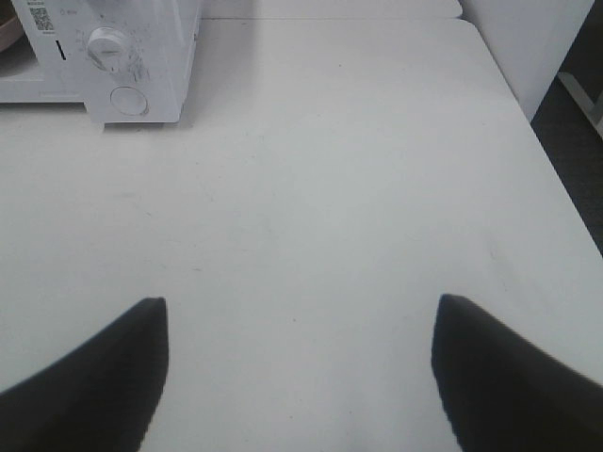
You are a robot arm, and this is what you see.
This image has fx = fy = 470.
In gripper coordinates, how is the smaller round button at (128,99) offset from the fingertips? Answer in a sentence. The three-part move needed to put the fingertips on the smaller round button at (128,99) is 167 millimetres left, 4 millimetres up and 390 millimetres forward.
